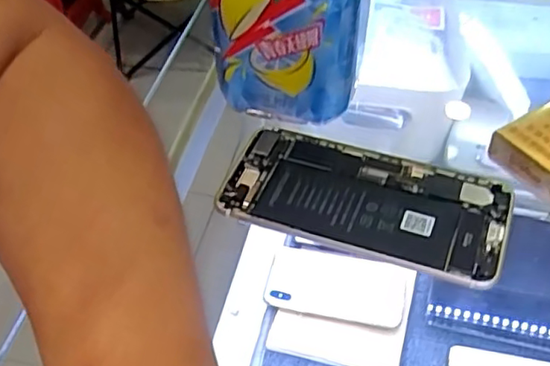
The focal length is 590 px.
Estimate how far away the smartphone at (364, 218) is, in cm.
33.0
